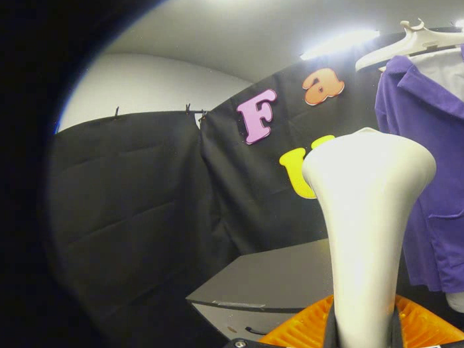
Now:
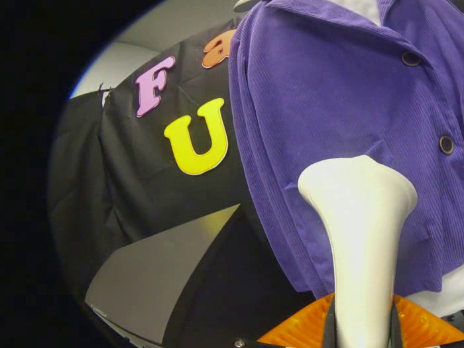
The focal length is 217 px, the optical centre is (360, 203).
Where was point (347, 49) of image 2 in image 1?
[460, 132]
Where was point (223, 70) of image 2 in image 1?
[329, 110]
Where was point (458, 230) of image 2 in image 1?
out of view
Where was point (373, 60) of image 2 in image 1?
out of view
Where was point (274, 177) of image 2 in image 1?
[422, 211]
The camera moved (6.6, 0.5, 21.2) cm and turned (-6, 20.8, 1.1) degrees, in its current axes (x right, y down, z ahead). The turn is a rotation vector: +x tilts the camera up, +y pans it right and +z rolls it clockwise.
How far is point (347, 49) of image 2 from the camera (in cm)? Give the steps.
Same point in image 1: (460, 132)
Lens distortion: too large to triangulate
Depth ≈ 19.6 cm
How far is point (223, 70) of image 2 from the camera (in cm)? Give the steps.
Same point in image 1: (329, 110)
Lens distortion: too large to triangulate
Depth ≈ 59.8 cm
